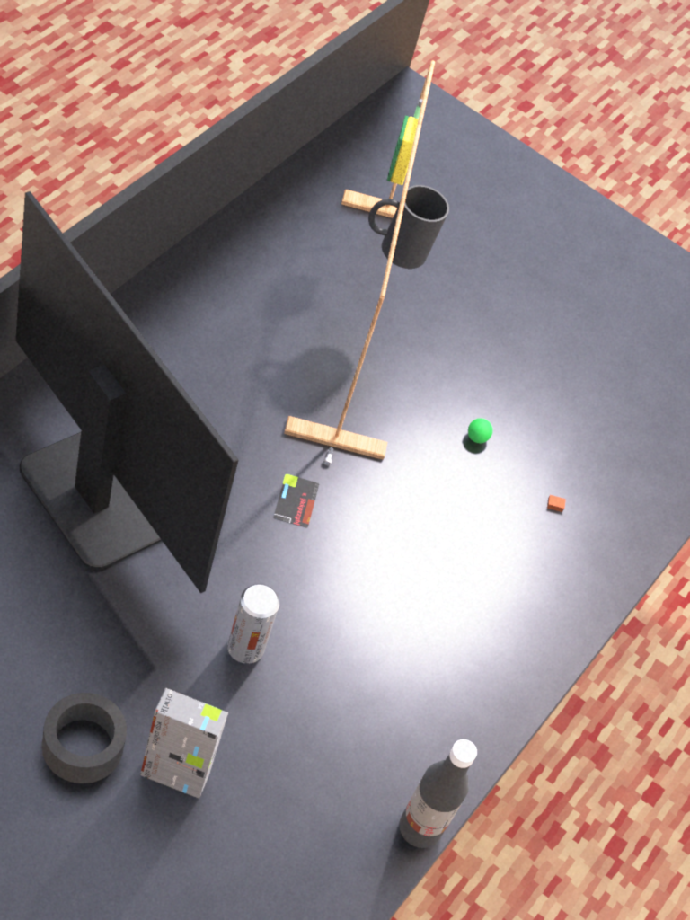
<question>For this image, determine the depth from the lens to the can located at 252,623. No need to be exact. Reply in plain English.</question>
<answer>I'd say 2.2 metres.</answer>
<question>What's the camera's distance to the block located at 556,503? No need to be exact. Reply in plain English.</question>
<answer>Depth: 2.6 metres.</answer>
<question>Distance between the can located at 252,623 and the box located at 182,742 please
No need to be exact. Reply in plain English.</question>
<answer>Best guess: 0.2 metres.</answer>
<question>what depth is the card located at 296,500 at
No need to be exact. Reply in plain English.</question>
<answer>Roughly 2.5 metres.</answer>
